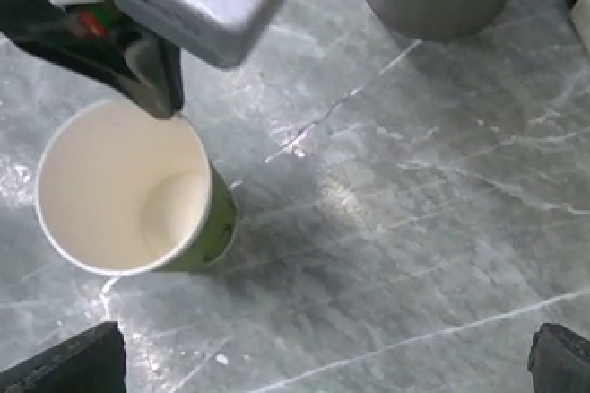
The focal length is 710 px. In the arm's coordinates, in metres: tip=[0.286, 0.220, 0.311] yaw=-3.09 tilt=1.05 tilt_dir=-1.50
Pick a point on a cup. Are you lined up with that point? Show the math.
Cup: at (131, 200)
Going straight down, the gripper lands at: (372, 360)
Offset right in the picture ~ -0.140 m
Offset up in the picture ~ 0.092 m
Picture right, in the arm's axes = (cos(yaw), sin(yaw)) = (cos(-3.09), sin(-3.09)) = (-0.999, -0.052)
Picture up, in the arm's axes = (-sin(yaw), cos(yaw)) = (0.052, -0.999)
Move = offset right * picture right + offset up * picture up = -0.140 * (-0.999, -0.052) + 0.092 * (0.052, -0.999) = (0.145, -0.085) m
Target = tip + move = (0.286, 0.220) + (0.145, -0.085) = (0.431, 0.135) m
Distance to move = sqrt(0.145**2 + (-0.085)**2) = 0.168 m
Lined up (within 0.02 m)? 0.168 >= 0.02, so no
